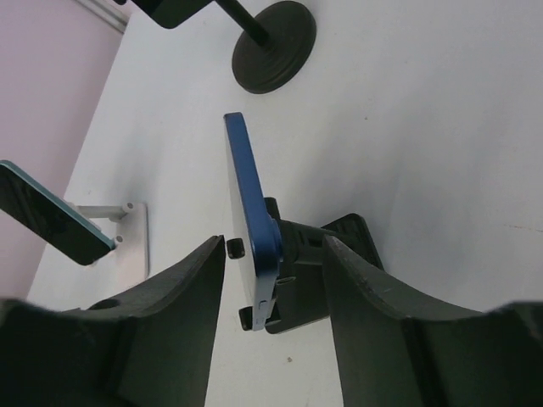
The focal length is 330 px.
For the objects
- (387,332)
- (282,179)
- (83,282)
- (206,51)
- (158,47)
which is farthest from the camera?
(158,47)

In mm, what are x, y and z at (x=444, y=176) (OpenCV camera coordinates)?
(122, -21, 239)

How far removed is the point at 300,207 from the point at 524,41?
8.09 inches

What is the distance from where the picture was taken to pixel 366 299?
80mm

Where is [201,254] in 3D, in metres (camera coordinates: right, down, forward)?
(-0.026, 0.017, 0.118)

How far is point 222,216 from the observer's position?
36.4 cm

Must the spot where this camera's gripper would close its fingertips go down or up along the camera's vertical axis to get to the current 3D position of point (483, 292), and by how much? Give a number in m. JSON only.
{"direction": "down", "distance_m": 0.038}

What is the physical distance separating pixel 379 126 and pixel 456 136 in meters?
0.06

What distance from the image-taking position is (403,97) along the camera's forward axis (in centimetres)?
27.4

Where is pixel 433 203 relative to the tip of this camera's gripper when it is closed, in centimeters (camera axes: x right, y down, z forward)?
(11.6, -1.8, 8.8)

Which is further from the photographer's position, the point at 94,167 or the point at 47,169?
the point at 47,169

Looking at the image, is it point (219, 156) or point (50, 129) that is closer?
point (219, 156)

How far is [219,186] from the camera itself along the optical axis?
1.249 ft

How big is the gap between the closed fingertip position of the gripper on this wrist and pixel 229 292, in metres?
0.20

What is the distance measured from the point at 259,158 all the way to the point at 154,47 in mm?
374

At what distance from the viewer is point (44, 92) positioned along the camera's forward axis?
2.085ft

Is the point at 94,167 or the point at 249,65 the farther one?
the point at 94,167

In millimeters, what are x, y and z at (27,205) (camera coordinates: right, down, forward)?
(-274, 0, 363)

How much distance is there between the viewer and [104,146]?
1.942 feet

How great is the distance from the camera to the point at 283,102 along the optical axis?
35.5cm

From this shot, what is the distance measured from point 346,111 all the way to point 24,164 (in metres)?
0.64

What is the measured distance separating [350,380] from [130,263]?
41.0cm

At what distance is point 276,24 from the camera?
0.37m

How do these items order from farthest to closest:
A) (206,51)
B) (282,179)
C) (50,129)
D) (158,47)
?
1. (50,129)
2. (158,47)
3. (206,51)
4. (282,179)

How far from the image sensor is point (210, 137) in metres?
0.41

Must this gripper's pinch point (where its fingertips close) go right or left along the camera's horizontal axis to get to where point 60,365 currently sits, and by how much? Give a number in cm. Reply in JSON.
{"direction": "left", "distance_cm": 2.7}

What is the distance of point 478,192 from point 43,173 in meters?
0.74
